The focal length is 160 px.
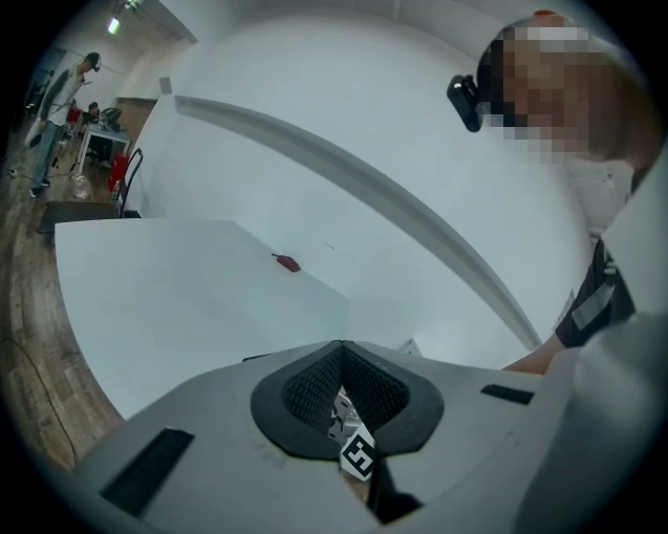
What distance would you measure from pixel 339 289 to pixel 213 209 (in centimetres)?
99.2

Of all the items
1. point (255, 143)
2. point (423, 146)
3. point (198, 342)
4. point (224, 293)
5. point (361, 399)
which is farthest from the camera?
point (255, 143)

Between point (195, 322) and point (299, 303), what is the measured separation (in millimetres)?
401

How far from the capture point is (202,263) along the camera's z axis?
1.542 ft

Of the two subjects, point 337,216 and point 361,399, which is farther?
point 337,216

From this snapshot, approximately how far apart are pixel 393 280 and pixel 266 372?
0.843m

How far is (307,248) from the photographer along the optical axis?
87.5 centimetres

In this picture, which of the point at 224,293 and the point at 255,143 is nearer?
the point at 224,293

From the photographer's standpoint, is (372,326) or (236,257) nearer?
(236,257)

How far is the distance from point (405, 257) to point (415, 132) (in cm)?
62.4

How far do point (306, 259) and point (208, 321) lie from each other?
613mm

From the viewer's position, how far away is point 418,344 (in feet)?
2.979

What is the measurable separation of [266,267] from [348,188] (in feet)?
1.859

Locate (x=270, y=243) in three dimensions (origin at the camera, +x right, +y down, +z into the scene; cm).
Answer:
(-38.2, -13.8, 90.4)

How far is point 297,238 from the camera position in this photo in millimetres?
871

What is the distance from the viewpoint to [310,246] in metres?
0.867

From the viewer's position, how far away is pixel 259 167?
79.8 centimetres

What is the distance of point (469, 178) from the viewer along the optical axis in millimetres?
563

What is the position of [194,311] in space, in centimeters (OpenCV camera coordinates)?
(-35.8, 11.4, 32.3)

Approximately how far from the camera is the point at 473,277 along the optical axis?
731mm

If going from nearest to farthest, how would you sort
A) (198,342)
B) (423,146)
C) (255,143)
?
(198,342), (423,146), (255,143)

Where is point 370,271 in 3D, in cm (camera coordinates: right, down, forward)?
(19.8, 2.3, 83.9)

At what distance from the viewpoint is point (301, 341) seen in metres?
0.490
